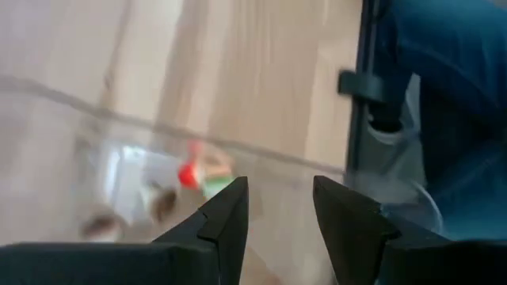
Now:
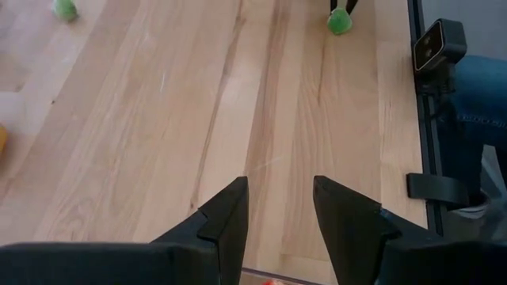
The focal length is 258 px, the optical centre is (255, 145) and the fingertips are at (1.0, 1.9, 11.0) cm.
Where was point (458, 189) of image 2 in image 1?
[384, 89]
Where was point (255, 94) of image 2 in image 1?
out of view
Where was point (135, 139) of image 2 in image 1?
out of view
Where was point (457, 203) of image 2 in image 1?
[382, 102]
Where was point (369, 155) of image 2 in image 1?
[308, 47]
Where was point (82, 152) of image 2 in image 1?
out of view
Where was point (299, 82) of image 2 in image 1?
out of view
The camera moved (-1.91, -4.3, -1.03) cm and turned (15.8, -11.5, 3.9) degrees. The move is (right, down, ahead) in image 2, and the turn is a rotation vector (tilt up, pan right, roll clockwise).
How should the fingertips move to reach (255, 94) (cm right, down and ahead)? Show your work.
Same point in image 1: out of view, so can't triangulate
Depth: about 30.4 cm
Right of the camera = (x - centre x) * depth / focal length = (255 - 255) * 30.4 / 258 = 0.0 cm
Down from the camera = (y - centre y) * depth / focal length = (94 - 145) * 30.4 / 258 = -6.0 cm
From the fingertips = (right, down, depth) - fingertips = (0.0, -6.0, 30.4) - (1.0, 1.9, 11.0) = (-1.0, -7.9, 19.4) cm
Between the fingers? no
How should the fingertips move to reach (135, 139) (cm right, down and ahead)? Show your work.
Same point in image 1: out of view, so can't triangulate
Depth: about 28.1 cm
Right of the camera = (x - centre x) * depth / focal length = (135 - 255) * 28.1 / 258 = -13.1 cm
Down from the camera = (y - centre y) * depth / focal length = (139 - 145) * 28.1 / 258 = -0.7 cm
From the fingertips = (right, down, depth) - fingertips = (-13.1, -0.7, 28.1) - (1.0, 1.9, 11.0) = (-14.1, -2.6, 17.1) cm
Between the fingers? no
